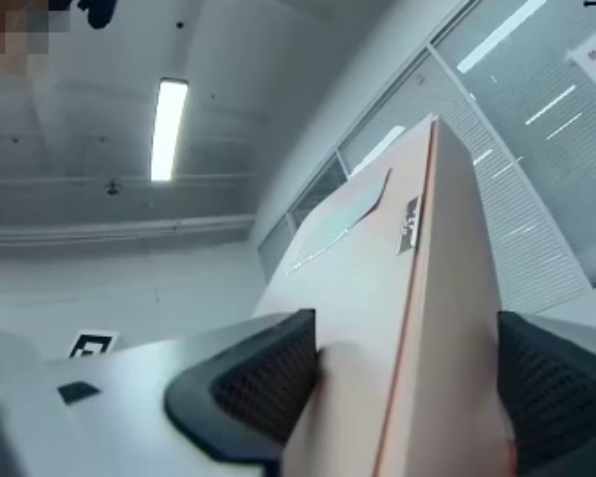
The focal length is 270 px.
**How far does the camera sit from the point at (425, 112)? Use m.**
1.36

**Which one is closer up, the point at (537, 146) or the point at (382, 15)?**
point at (537, 146)

**Report the depth value at the point at (298, 144). Use m.**
2.61

